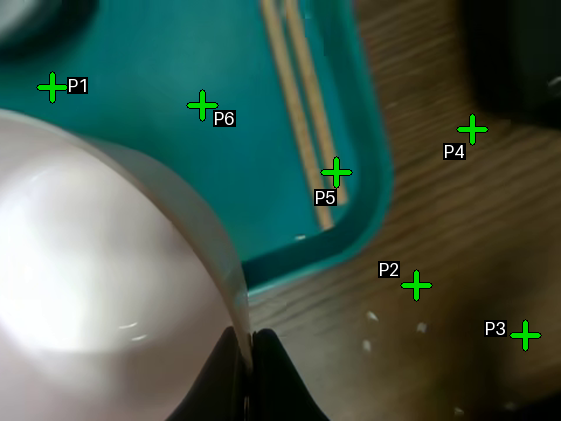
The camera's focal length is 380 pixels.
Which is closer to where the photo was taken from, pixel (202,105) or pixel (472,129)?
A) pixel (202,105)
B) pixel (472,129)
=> A
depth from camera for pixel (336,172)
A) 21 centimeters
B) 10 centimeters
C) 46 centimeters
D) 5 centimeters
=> A
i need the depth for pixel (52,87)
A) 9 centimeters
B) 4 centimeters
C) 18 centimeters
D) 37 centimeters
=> C
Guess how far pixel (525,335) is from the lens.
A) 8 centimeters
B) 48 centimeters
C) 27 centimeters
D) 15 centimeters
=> C
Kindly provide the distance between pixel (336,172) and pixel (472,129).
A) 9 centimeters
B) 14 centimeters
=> A
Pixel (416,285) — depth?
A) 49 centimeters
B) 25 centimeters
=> B
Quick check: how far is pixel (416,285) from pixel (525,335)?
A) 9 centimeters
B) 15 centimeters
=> A
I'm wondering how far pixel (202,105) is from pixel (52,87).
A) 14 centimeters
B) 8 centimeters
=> B
